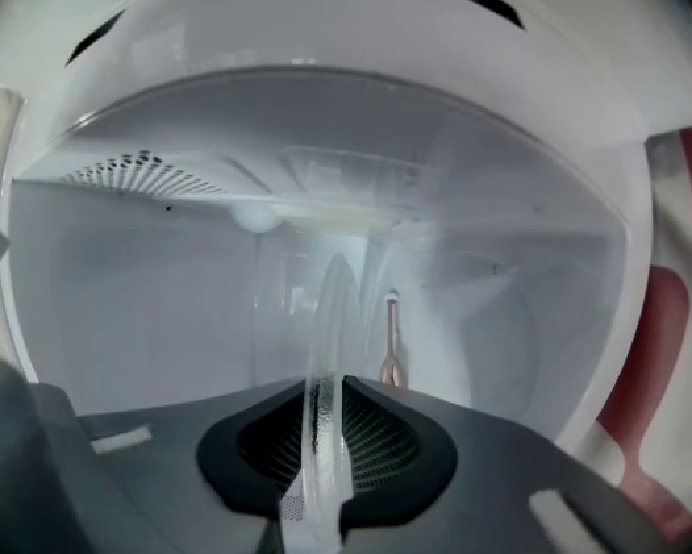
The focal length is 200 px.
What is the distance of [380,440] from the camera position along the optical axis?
0.07m

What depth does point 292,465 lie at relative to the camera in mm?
70

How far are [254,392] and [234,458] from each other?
4.0cm

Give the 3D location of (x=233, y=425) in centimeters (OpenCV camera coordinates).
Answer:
(-3.7, 5.0, 5.1)

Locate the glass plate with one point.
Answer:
(334, 308)

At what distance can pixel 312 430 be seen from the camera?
0.293ft

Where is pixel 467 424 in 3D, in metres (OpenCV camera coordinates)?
(0.044, 0.051, 0.055)

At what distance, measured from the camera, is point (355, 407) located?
0.09 metres

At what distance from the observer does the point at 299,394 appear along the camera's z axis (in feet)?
0.28

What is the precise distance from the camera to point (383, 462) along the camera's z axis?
64mm

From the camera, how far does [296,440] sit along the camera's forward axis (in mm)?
80

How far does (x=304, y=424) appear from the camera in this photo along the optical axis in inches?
3.51
